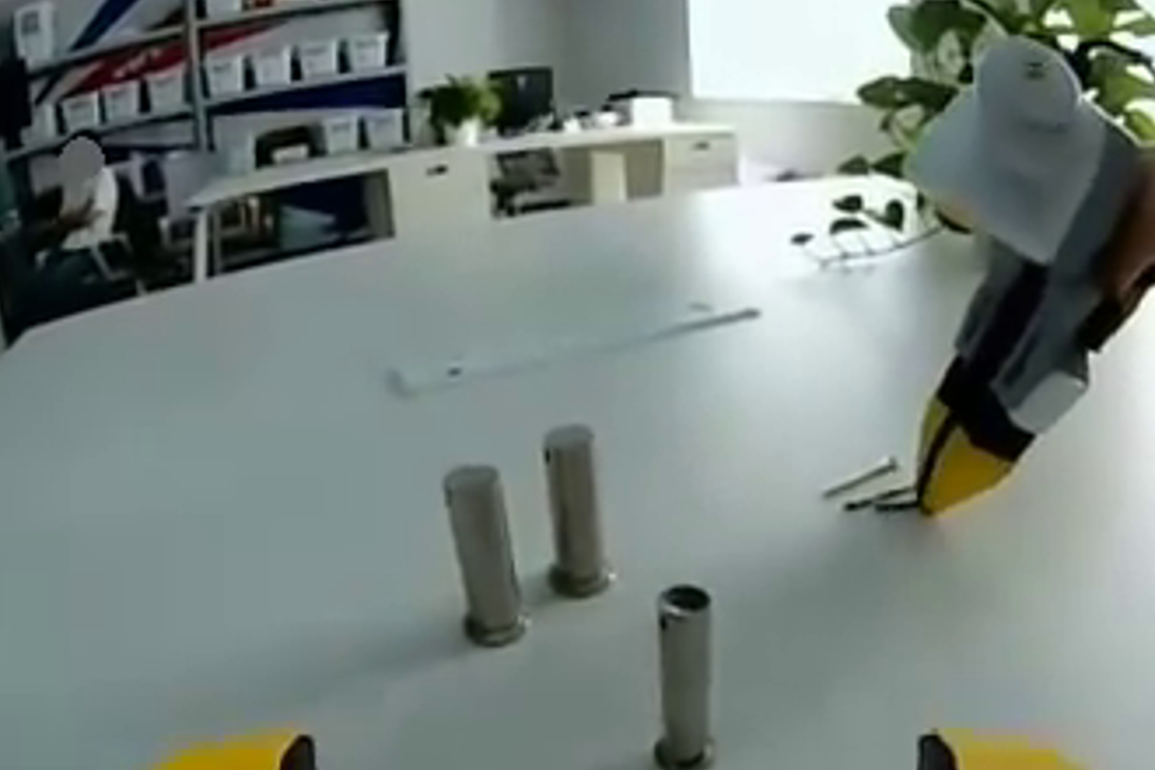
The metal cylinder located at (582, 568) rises 6.4 cm from the table.
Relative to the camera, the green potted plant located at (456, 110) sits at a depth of 323.4 cm.
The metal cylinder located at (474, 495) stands 6.5 cm high.
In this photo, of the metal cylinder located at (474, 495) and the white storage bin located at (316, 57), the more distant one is the white storage bin.
